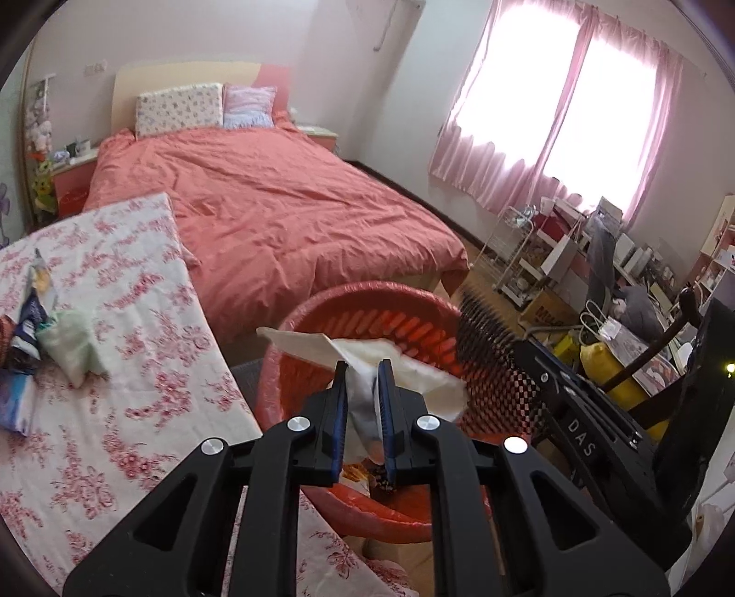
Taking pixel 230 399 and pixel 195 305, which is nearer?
pixel 230 399

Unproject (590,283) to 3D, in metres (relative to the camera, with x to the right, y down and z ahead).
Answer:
(1.039, -0.073, 1.011)

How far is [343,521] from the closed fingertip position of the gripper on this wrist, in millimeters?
115

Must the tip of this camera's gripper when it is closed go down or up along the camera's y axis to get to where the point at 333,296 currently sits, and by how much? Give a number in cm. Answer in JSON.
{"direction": "up", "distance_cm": 3.7}

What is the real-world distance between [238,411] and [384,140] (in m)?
3.130

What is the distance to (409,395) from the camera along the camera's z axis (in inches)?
3.70

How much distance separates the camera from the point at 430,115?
225.4 centimetres

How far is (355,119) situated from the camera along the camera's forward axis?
8.674 feet

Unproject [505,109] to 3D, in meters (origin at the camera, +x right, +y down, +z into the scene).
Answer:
(1.132, -1.551, 1.723)

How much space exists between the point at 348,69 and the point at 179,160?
6.712 ft

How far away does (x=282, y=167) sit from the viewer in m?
1.242

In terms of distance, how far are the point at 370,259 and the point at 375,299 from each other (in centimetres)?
51.2

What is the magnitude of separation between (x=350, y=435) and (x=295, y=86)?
2.802 m

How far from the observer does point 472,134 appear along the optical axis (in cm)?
202.3

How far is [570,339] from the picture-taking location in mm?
1338

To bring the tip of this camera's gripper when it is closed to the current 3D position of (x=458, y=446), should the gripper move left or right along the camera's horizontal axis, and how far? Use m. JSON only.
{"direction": "right", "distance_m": 0.025}

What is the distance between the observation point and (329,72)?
205.5 cm

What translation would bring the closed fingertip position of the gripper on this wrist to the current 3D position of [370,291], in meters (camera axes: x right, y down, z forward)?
(0.006, -0.043, 0.198)

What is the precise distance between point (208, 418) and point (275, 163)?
139.5 cm

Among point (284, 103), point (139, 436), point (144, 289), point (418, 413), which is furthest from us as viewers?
point (284, 103)

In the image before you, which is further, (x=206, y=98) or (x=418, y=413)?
(x=206, y=98)

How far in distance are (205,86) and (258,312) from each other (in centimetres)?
193.5

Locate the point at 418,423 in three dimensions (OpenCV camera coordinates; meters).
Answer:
(0.015, 0.036, 0.076)

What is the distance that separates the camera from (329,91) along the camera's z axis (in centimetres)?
221.6

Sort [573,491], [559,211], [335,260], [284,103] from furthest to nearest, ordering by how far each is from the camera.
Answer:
[284,103]
[559,211]
[335,260]
[573,491]

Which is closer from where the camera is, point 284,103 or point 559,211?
point 559,211

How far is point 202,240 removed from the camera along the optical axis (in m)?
0.658
